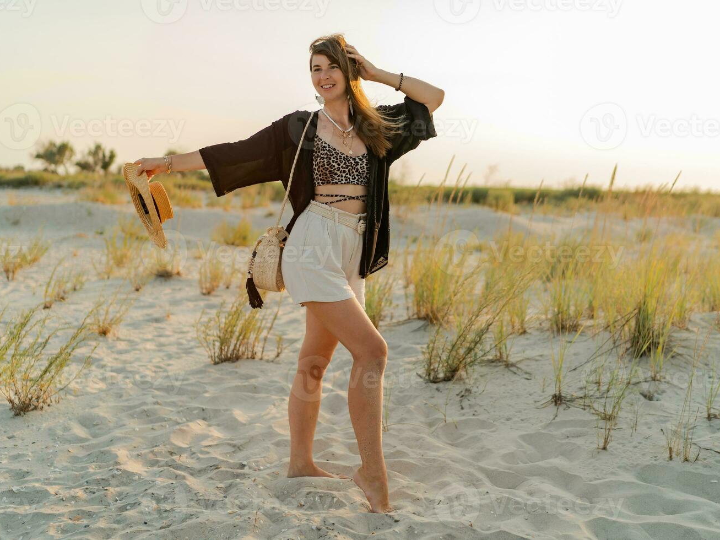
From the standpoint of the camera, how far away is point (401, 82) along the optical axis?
2969 mm

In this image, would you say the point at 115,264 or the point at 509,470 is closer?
the point at 509,470

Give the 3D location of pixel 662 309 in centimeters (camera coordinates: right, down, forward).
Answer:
(203, 26, 421)

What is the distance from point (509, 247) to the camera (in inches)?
223

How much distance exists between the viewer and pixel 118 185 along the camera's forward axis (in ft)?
53.8

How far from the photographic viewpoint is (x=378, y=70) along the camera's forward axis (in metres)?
2.96

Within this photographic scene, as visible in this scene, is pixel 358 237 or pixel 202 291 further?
pixel 202 291

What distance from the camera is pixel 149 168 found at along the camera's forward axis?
2786mm

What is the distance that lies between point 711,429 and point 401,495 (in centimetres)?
175

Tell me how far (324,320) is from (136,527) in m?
1.16

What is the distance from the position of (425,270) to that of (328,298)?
2.93 metres

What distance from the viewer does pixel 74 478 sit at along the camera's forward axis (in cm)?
308

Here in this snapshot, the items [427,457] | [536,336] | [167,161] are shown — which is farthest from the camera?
[536,336]

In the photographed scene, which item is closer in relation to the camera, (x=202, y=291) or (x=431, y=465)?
(x=431, y=465)

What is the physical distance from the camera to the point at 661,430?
11.1 feet

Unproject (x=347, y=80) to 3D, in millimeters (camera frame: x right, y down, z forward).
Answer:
(-55, -864, 2835)

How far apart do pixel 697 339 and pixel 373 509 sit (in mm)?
2487

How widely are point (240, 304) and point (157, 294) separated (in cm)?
262

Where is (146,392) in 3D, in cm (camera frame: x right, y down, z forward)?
(-148, 85, 428)

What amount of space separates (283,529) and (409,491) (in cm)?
70

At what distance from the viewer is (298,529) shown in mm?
2543

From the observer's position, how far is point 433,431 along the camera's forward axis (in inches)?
147

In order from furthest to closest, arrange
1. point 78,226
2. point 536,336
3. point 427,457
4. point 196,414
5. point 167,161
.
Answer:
1. point 78,226
2. point 536,336
3. point 196,414
4. point 427,457
5. point 167,161
